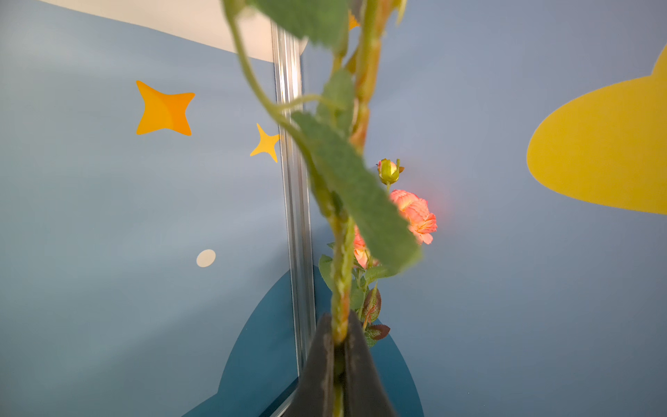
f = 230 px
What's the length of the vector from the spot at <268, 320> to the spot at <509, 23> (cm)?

51.7 cm

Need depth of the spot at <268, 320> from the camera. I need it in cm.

43.9 cm

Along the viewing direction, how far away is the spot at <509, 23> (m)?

0.220 m

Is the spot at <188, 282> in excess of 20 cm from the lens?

Yes

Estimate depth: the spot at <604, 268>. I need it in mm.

205 mm

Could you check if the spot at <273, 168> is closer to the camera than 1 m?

Yes

